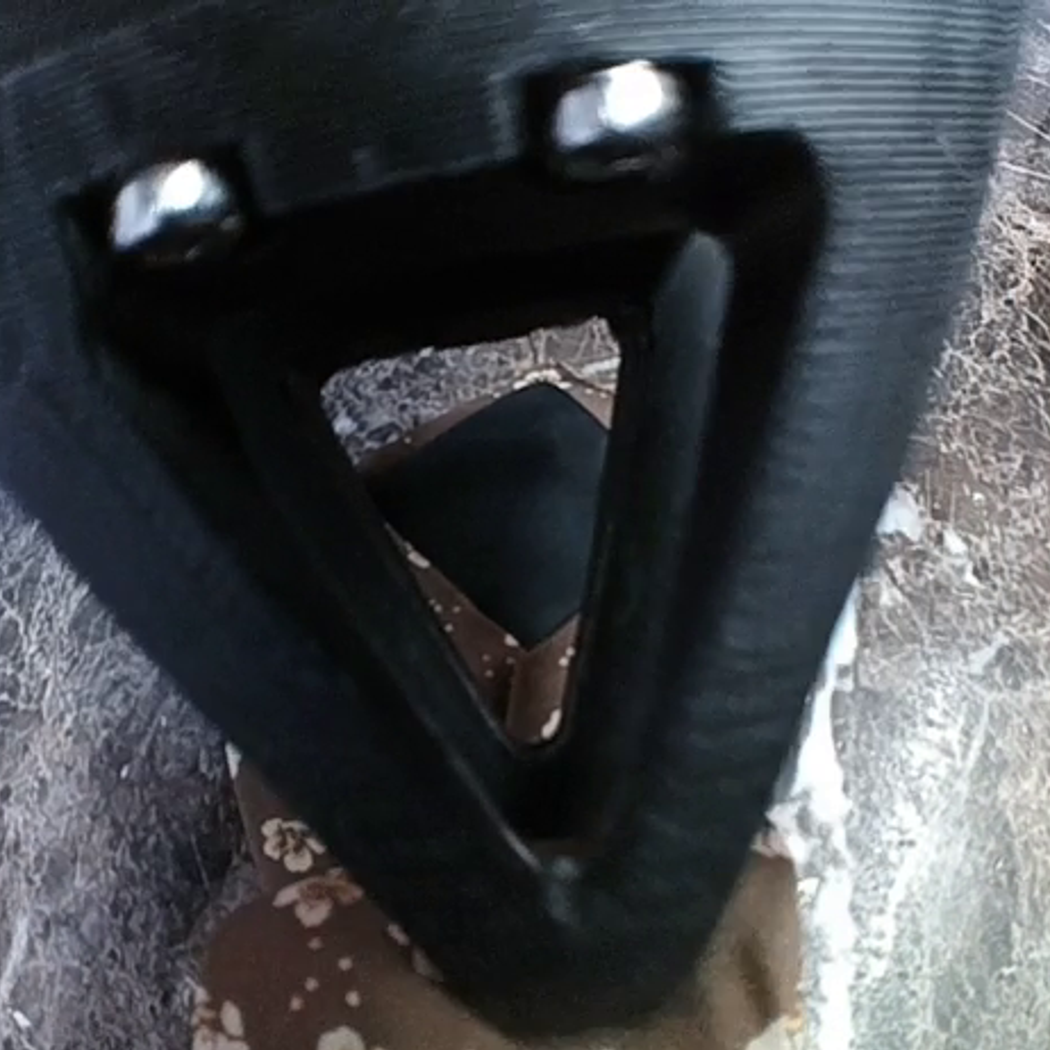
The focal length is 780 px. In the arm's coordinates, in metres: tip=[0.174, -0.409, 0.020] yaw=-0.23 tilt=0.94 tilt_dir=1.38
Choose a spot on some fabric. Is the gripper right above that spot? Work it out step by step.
Fabric: pixel (321, 998)
Where the gripper would land: (515, 961)
Gap right in the picture ≈ -0.017 m
Gap up in the picture ≈ -0.004 m
Picture right, in the arm's axes = (cos(yaw), sin(yaw)) = (cos(-0.23), sin(-0.23)) = (0.974, -0.228)
Picture up, in the arm's axes = (-sin(yaw), cos(yaw)) = (0.228, 0.974)
Move = gap right * picture right + gap up * picture up = -0.017 * (0.974, -0.228) + (-0.004) * (0.228, 0.974) = (-0.017, 0.000) m
Goal = tip + move = (0.174, -0.409) + (-0.017, 0.000) = (0.157, -0.409) m
Length of the move = sqrt((-0.017)^2 + 0.000^2) = 0.017 m
Lined up (within 0.02 m)? 0.017 < 0.02, so yes
